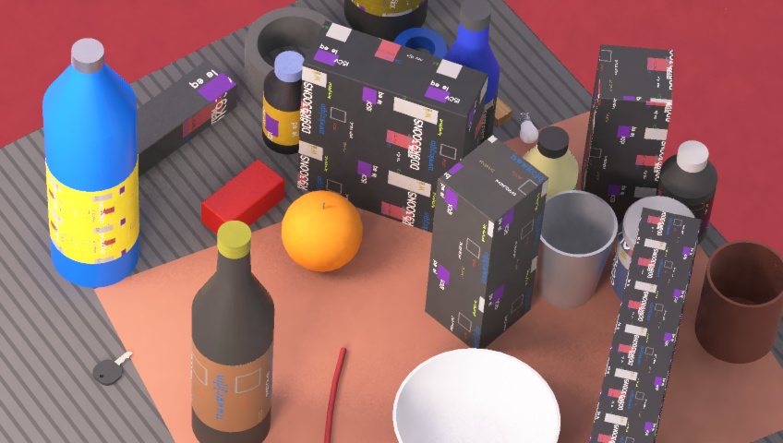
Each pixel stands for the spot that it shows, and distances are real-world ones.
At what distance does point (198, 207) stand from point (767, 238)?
113.8 centimetres

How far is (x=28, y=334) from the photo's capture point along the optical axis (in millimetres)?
3238

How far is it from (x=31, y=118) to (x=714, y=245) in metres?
1.264

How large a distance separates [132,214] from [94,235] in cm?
4.3

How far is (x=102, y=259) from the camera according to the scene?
3240 millimetres

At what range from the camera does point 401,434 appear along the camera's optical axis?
314.6cm

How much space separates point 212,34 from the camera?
4417mm

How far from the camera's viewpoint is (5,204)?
333.2 cm

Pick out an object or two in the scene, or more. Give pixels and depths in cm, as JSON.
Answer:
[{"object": "box", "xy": [485, 243], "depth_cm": 311.2}, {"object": "bottle", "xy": [91, 170], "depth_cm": 312.5}]

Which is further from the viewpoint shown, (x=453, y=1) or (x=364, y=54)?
(x=453, y=1)

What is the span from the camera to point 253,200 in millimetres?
3307

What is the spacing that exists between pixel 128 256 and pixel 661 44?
1.362 m

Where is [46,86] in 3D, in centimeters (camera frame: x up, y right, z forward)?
(17.7, -45.1, 435.0)

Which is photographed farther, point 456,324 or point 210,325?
point 456,324

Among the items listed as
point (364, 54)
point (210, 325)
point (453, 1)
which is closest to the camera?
point (210, 325)

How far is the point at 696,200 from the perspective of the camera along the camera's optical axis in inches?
128.96

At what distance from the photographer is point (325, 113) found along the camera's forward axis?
3252mm

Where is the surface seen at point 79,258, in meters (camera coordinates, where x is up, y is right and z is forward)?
(-0.036, -0.304, 3.239)
